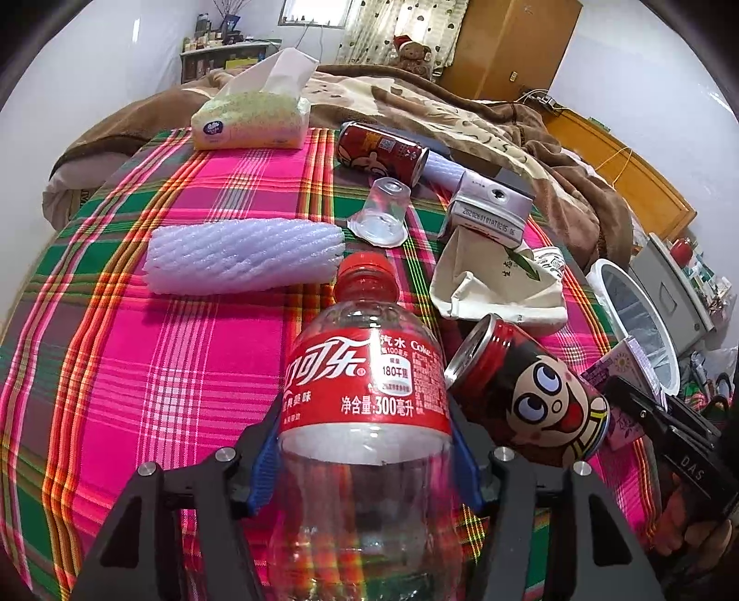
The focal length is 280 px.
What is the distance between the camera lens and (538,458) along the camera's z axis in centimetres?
10.3

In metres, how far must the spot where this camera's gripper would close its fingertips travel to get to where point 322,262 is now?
0.073

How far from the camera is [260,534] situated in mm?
86

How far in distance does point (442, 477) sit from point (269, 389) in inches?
3.36

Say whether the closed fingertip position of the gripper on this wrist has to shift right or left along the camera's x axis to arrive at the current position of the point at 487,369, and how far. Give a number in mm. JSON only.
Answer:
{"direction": "right", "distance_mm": 48}

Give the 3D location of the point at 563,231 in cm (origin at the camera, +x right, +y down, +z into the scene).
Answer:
(53.4, -25.2, 60.5)

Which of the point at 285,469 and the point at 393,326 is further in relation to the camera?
the point at 393,326

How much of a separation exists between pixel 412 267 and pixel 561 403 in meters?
0.132

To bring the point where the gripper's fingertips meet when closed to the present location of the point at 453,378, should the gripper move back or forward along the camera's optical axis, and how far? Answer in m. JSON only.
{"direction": "back", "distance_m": 0.019}

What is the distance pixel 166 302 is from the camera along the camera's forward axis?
13.5 cm

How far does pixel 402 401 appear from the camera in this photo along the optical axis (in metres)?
0.083

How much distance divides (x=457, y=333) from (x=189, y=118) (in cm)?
56.8

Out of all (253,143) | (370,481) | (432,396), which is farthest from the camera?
(253,143)

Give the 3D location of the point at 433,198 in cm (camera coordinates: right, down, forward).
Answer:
(6.8, -12.8, 26.4)

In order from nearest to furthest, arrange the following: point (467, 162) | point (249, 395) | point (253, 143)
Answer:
1. point (249, 395)
2. point (253, 143)
3. point (467, 162)

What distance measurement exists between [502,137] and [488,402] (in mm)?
1174

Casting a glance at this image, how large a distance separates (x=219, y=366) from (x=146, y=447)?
56mm

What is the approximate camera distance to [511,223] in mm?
152

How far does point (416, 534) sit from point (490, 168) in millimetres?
457

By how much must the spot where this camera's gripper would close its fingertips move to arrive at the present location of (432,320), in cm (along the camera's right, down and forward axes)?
(4.1, -3.7, 4.0)

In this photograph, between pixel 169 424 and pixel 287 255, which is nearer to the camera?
pixel 169 424

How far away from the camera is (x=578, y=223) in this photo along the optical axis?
62.0 cm

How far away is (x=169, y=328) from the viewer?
12.7 cm

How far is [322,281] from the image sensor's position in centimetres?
15.6

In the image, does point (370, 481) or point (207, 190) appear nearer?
point (370, 481)

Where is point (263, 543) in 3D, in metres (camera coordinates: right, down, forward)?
(-0.041, 0.088, 0.084)

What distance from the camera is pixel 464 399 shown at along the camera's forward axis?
0.109 metres
